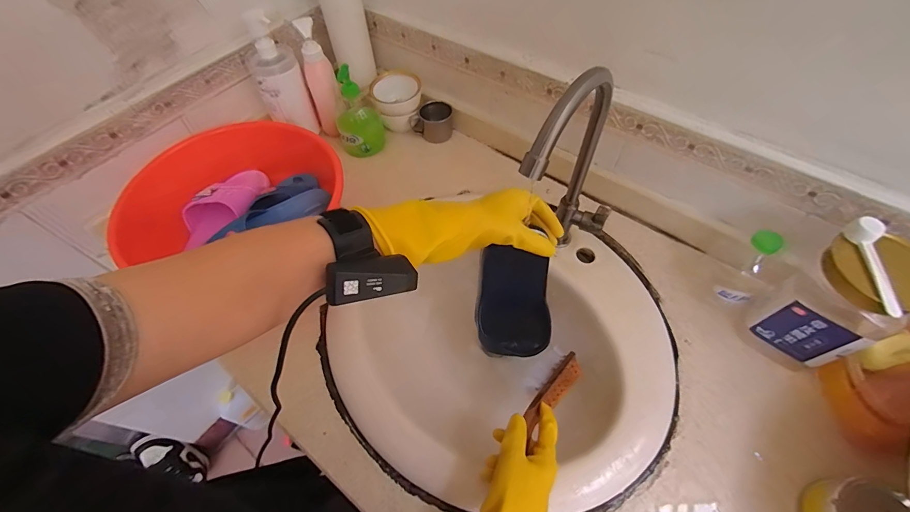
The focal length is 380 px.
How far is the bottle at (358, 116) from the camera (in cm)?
71.2
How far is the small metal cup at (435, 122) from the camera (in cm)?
76.1
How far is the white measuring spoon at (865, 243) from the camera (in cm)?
39.2
